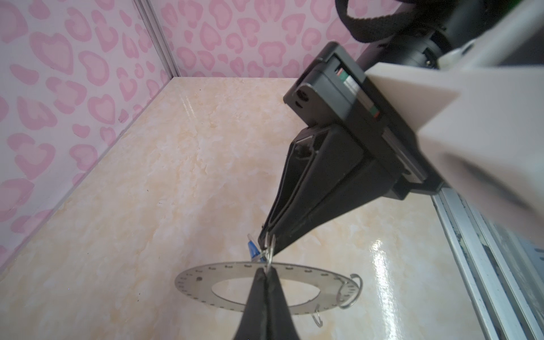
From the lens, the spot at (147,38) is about 24 inches away.
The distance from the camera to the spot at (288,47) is 24 inches.
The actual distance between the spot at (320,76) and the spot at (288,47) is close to 24 inches.
